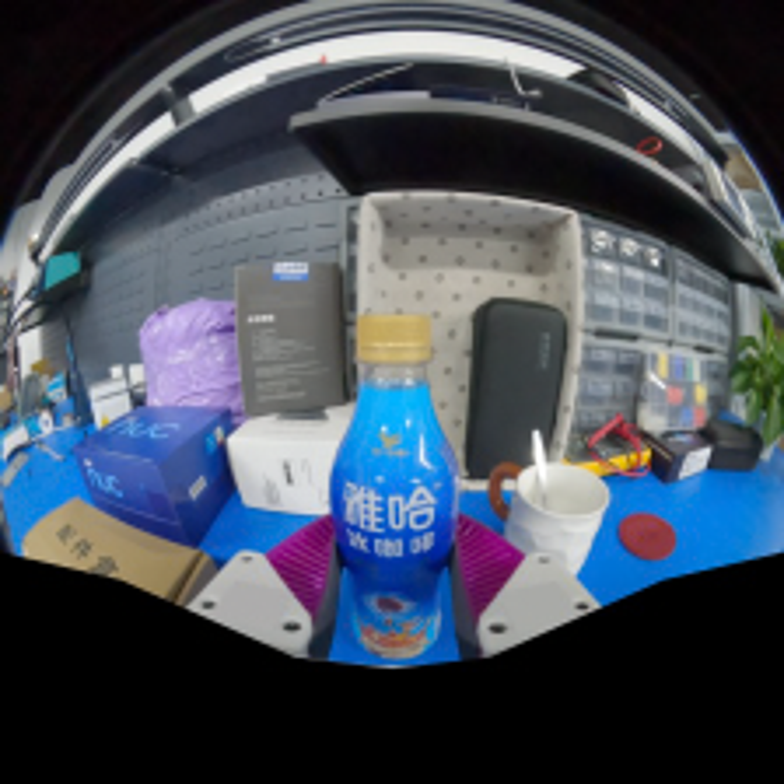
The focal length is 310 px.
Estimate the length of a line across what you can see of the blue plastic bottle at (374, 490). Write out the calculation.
Physical size ≈ 4.6 cm
Edge pixels: (330, 490), (456, 490)
Size in the image = 456 − 330 = 126 px
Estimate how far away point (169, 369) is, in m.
0.368
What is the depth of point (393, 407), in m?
0.103
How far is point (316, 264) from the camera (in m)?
0.362
